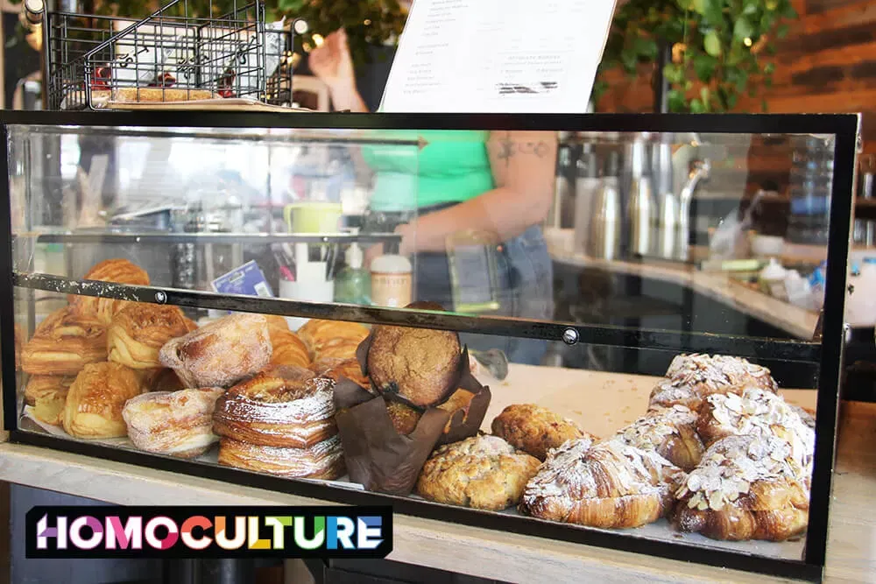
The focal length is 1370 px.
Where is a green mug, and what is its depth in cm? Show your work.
Pixel: (313, 217)
Opposite edges: (283, 217), (340, 217)
Size in the image = 340 - 283 = 57 px
Real size ≈ 8.2 cm
Depth = focal length × real size / size in the image = 1370 × 8.2 / 57 = 197.1 cm
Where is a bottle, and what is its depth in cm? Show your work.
Pixel: (353, 278)
Opposite edges: (352, 303), (354, 242)
Size in the image = √((354 - 352)² + (303 - 242)²) = 61 px
Real size ≈ 8.3 cm
Depth = focal length × real size / size in the image = 1370 × 8.3 / 61 = 186.4 cm
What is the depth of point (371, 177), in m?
1.913
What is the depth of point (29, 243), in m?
1.762
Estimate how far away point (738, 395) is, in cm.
144.3
